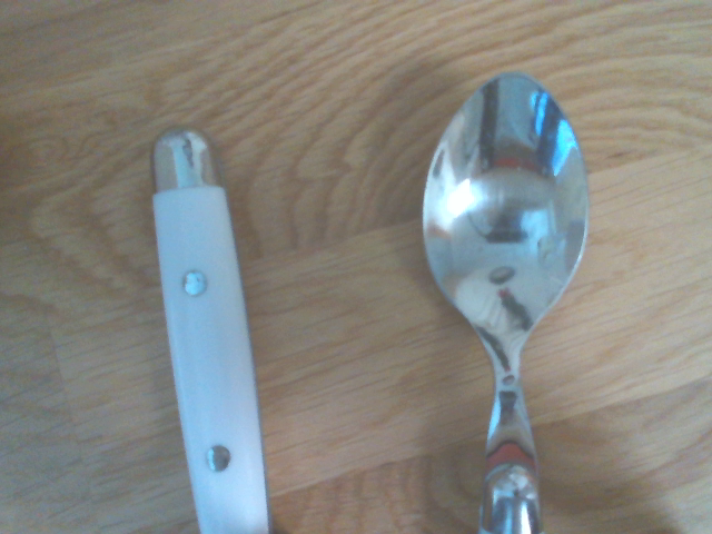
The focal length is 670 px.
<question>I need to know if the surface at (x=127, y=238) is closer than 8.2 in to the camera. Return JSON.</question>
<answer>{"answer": true}</answer>
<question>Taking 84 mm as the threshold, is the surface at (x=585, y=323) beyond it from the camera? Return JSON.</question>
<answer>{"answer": true}</answer>
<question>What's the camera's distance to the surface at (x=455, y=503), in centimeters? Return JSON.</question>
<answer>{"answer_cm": 14.8}</answer>
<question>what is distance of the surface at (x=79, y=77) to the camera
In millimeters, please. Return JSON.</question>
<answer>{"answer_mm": 151}</answer>
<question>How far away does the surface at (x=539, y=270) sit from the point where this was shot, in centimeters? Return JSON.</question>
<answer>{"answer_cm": 13.8}</answer>
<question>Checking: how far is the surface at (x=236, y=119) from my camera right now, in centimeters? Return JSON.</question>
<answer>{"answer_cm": 15.1}</answer>
